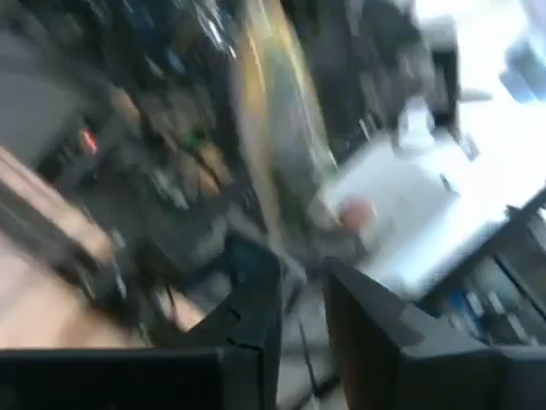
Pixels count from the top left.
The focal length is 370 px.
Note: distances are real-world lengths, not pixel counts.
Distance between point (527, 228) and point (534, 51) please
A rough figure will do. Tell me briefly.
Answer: The estimated distance from point (534, 51) to point (527, 228) is 2.6m.
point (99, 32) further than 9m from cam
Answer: No.
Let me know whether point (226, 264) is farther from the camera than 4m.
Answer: No.
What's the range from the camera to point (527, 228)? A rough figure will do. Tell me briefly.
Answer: The range from the camera to point (527, 228) is 0.6m.
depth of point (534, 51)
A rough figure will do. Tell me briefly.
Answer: In this image, the depth of point (534, 51) is roughly 2.5m.
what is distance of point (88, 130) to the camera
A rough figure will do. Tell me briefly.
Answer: The range from the camera to point (88, 130) is 2.3m.
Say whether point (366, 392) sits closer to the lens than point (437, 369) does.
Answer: No.
